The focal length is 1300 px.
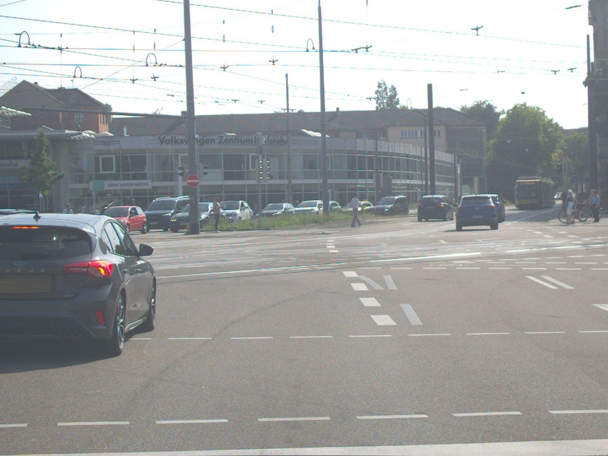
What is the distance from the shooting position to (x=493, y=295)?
2125 centimetres

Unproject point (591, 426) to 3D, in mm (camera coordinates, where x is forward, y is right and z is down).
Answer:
(8981, 1977, 1359)

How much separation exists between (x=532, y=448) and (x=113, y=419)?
2934 mm

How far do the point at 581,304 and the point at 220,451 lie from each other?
40.7ft

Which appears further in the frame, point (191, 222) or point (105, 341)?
point (191, 222)

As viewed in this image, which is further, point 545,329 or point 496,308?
point 496,308

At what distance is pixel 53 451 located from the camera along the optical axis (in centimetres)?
808

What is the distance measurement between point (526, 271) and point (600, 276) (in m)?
1.70

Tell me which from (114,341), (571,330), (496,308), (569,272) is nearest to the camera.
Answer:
(114,341)

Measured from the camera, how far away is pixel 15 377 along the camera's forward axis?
37.9 feet

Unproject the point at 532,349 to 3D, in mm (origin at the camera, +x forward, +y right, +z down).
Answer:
(13915, 2432, 1290)

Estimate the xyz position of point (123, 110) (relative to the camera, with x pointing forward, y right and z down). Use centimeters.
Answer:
(6019, -835, -540)

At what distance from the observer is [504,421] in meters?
9.18

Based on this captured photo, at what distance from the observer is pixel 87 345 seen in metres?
12.6

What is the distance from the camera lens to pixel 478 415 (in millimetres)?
9488

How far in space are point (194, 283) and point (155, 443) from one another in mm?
15534

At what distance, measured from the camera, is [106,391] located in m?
10.7

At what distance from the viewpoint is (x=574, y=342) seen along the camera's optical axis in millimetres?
14521

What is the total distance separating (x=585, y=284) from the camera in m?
23.4

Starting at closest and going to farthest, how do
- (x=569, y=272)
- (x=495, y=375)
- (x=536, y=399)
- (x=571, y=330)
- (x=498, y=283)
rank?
(x=536, y=399)
(x=495, y=375)
(x=571, y=330)
(x=498, y=283)
(x=569, y=272)

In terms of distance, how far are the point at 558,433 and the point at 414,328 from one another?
7.58m

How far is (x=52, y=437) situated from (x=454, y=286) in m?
15.0

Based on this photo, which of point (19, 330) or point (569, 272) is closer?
point (19, 330)
